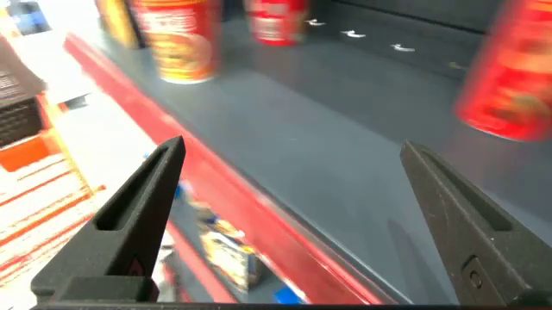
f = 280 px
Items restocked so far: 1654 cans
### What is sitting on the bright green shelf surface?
The shelf surface is dark grey, not green; red containers sit on it

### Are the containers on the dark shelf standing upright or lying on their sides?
Standing upright

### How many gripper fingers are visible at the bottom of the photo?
Two

### Is the surface at (247, 74) in front of the shelf board at (328, 146), as seen from the camera? Format: JSON
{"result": false}

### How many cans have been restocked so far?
1654 cans

